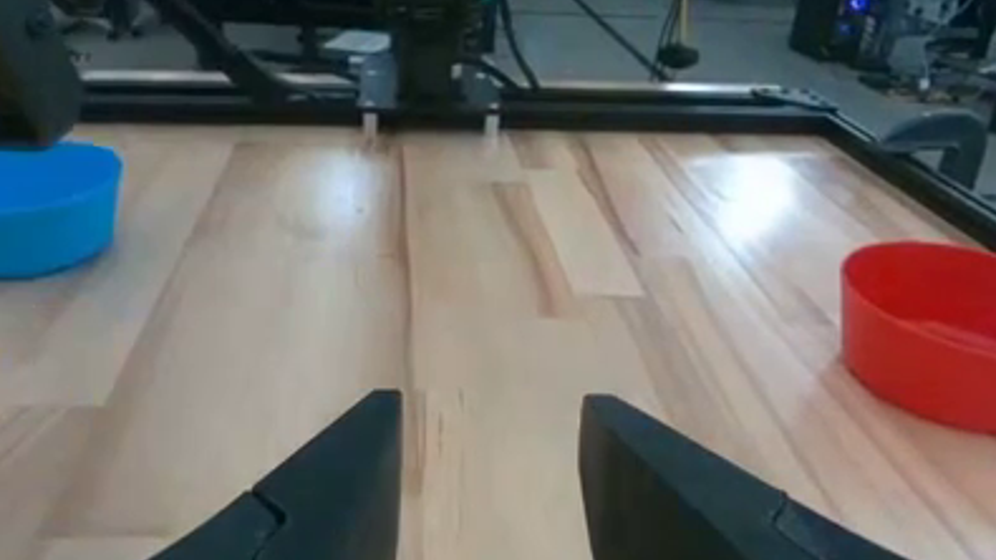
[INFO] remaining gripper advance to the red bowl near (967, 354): 21.8 centimeters
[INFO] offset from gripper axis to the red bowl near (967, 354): 21.9 centimeters to the right / 9.5 centimeters down
